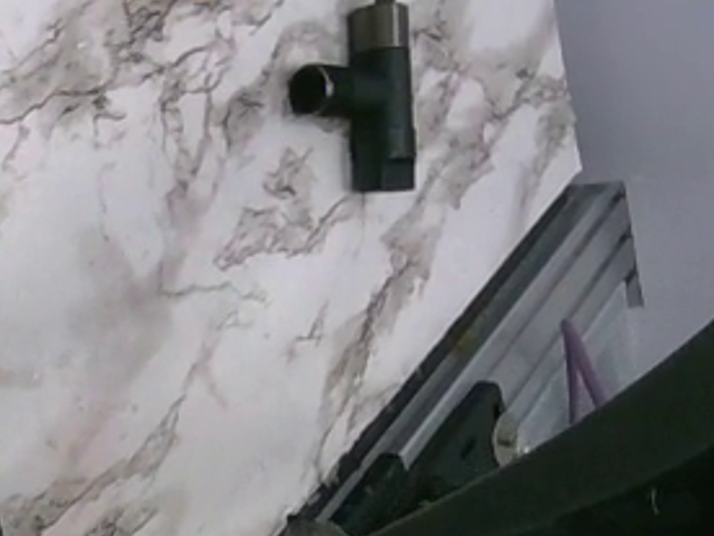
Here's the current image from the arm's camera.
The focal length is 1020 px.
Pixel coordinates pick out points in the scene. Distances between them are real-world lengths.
* **the spot at <420, 374> ↔ the spot at <417, 446> distance:** 3.6 centimeters
* **the spot at <16, 327> ↔ the spot at <65, 345> distance:** 2.1 centimeters
* **the spot at <386, 53> ↔ the spot at <386, 462> distance:** 17.8 centimeters
* **closest between the spot at <169, 169> and the spot at <386, 462>:** the spot at <169, 169>
